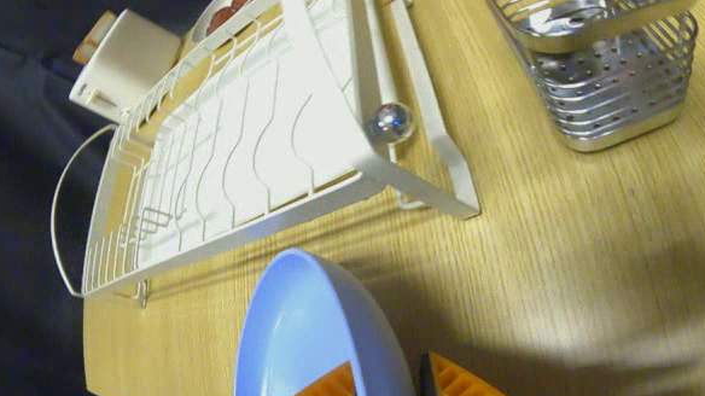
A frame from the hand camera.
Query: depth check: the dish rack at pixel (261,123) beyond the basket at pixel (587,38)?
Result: Yes.
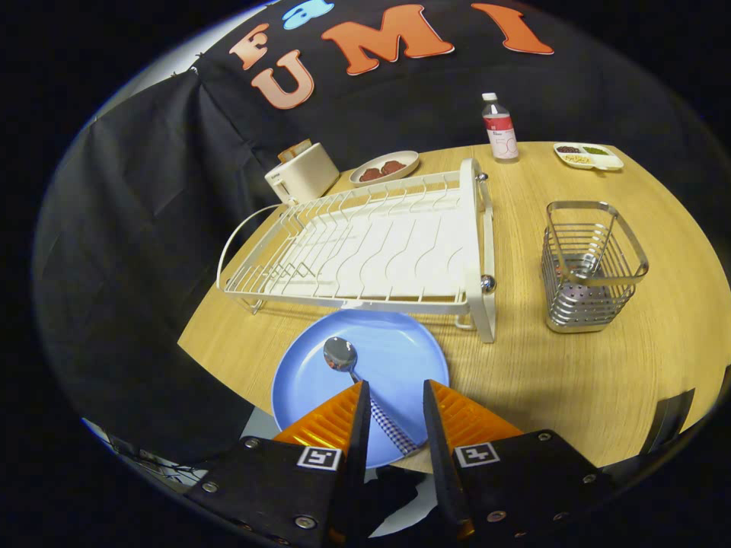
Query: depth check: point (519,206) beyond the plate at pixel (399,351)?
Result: Yes.
